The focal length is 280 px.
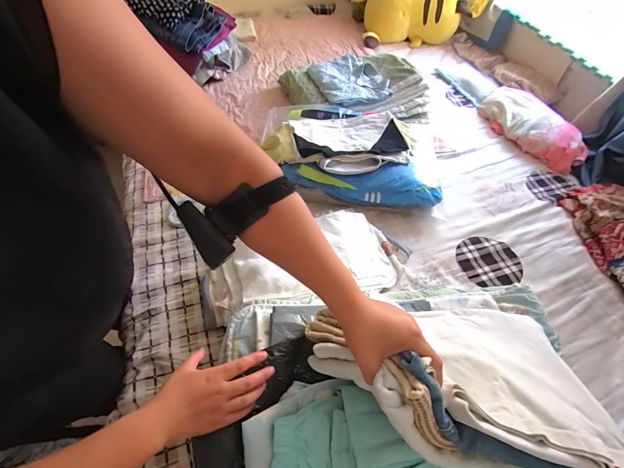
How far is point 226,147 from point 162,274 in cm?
59.7

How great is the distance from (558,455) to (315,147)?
0.750m

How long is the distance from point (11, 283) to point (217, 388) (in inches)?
10.19

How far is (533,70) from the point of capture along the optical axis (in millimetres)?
1321

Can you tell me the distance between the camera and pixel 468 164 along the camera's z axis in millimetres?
1064

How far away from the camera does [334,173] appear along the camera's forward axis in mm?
823

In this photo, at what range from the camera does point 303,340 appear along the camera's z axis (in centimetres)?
48.7

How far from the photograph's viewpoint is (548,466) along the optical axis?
0.998ft

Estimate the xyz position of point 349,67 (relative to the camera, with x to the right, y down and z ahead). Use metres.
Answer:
(0.149, -0.651, 1.108)

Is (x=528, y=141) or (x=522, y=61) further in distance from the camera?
(x=522, y=61)

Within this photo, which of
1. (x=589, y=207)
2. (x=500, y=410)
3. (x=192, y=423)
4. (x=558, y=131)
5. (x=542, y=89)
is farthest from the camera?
(x=542, y=89)

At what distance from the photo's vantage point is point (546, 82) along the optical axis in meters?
1.297

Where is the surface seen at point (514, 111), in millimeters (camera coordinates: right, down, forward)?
(827, -498, 1151)

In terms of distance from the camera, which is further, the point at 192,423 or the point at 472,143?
the point at 472,143

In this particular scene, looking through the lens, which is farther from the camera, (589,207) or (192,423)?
(589,207)

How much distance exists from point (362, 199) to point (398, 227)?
0.481 ft

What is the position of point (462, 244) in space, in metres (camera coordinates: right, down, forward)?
(0.456, 0.031, 0.859)

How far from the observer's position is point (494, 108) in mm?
1183

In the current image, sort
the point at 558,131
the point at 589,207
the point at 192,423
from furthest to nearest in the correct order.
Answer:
the point at 558,131 → the point at 589,207 → the point at 192,423

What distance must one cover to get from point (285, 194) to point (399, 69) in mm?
1084

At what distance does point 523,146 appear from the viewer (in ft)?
3.610

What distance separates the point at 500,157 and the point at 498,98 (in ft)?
1.031

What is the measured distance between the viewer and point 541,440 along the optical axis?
0.302 metres
